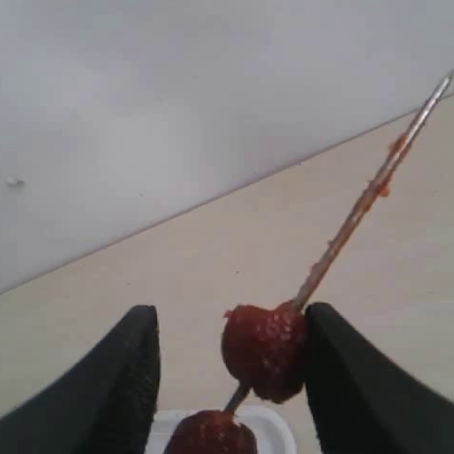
if the hand moves 3 inches straight ahead, does it still fall short of the white tray located at 271,430
A) Yes B) No
Answer: A
In the gripper's own frame, what is the left/right and up/down move toward the white tray located at 271,430?
A) right: 1.1 inches / down: 6.6 inches B) right: 1.1 inches / up: 6.6 inches C) left: 1.1 inches / up: 6.6 inches D) left: 1.1 inches / down: 6.6 inches
Answer: A
